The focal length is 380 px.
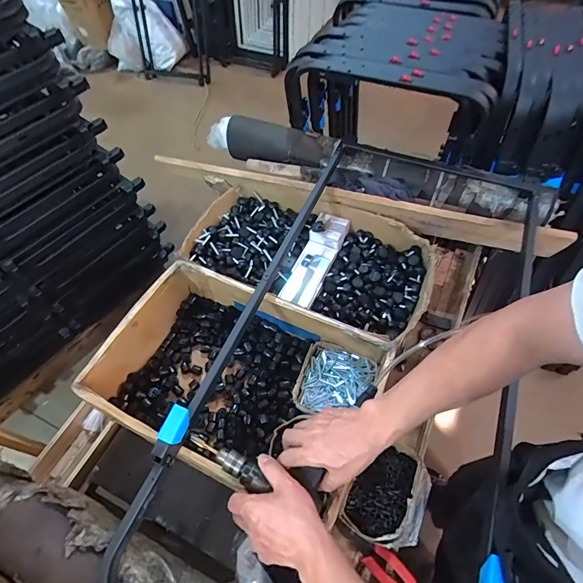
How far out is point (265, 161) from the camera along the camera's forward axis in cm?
112.3

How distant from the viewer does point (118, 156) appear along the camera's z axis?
1.342 m

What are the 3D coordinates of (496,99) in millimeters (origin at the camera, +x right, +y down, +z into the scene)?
(452, -422, 827)

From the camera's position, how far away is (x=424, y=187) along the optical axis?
94.3cm

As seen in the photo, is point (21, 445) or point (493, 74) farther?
point (21, 445)

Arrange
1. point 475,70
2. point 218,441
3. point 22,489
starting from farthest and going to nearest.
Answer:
point 475,70
point 218,441
point 22,489

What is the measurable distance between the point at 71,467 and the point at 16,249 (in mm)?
784

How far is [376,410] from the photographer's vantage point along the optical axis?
0.522 metres

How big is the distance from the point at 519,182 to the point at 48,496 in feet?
3.626

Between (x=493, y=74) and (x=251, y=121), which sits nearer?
(x=493, y=74)

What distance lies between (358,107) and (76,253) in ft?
4.140

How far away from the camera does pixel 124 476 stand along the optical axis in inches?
31.06

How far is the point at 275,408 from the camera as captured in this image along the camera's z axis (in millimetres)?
791

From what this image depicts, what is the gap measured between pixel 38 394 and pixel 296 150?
4.667ft

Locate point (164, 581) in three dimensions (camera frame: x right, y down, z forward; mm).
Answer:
(-179, 409, 530)

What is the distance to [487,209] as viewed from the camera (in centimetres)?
91.6

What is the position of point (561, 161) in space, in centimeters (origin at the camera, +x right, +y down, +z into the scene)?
(62.9, -30.4, 87.5)

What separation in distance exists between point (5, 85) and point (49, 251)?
56.5 centimetres

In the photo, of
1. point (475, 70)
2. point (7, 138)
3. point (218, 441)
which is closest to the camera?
point (218, 441)

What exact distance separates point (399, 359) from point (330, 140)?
0.690m

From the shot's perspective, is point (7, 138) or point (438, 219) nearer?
point (438, 219)

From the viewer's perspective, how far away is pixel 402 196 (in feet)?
3.116

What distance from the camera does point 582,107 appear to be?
30.01 inches
